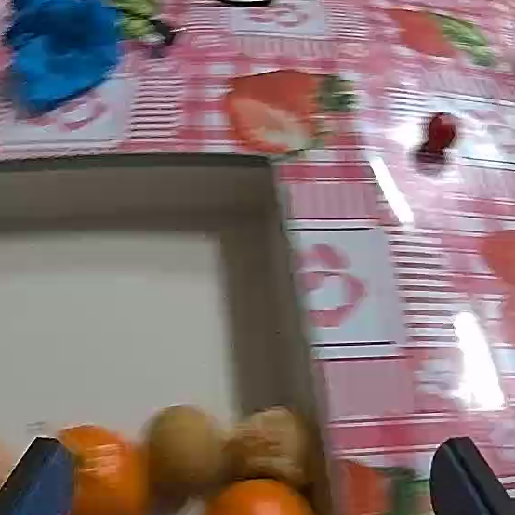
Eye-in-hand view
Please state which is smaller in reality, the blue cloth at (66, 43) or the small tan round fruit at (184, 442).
The small tan round fruit
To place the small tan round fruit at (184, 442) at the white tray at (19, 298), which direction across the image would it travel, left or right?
Left
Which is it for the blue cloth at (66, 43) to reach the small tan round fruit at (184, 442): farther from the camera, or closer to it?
Closer
